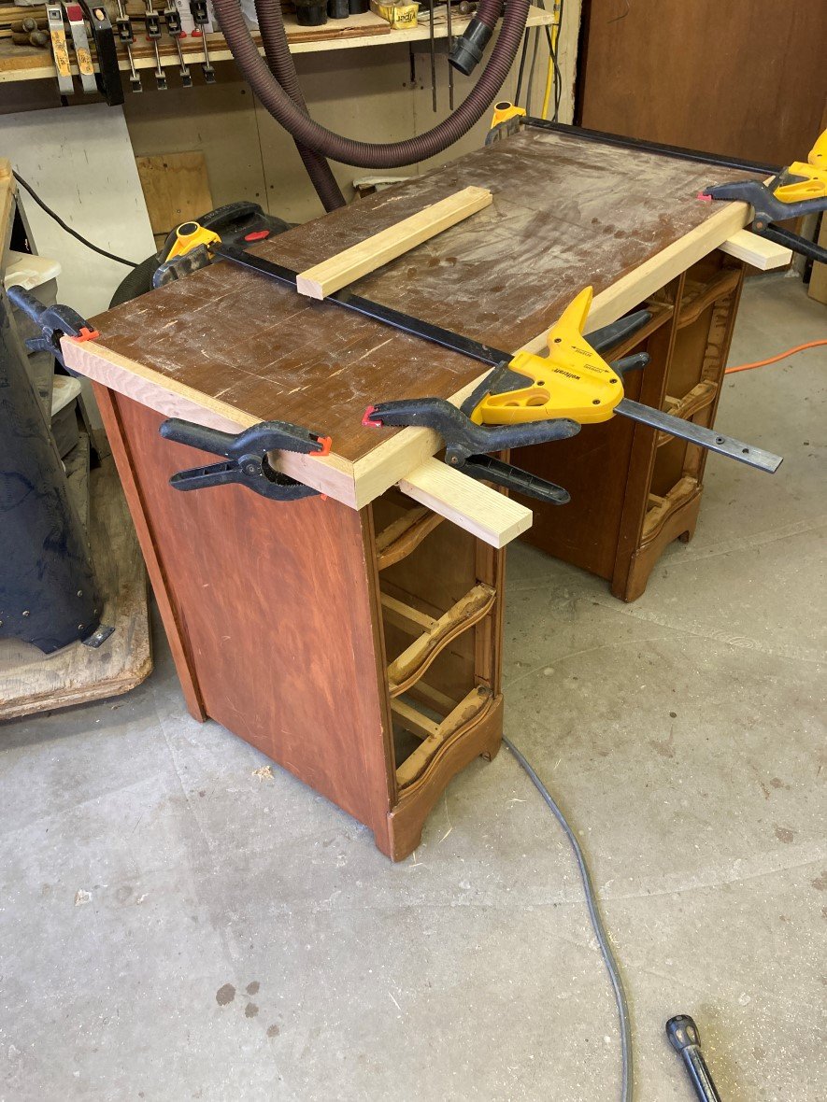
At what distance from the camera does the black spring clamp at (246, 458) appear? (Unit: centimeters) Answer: 172.5 cm
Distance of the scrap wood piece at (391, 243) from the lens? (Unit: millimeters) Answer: 2122 mm
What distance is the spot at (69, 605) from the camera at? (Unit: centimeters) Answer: 253.0 cm
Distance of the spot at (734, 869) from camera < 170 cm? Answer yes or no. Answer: No
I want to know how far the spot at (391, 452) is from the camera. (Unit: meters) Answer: 1.701 m
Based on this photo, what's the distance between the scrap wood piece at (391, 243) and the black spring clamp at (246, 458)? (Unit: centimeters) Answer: 58.3 cm
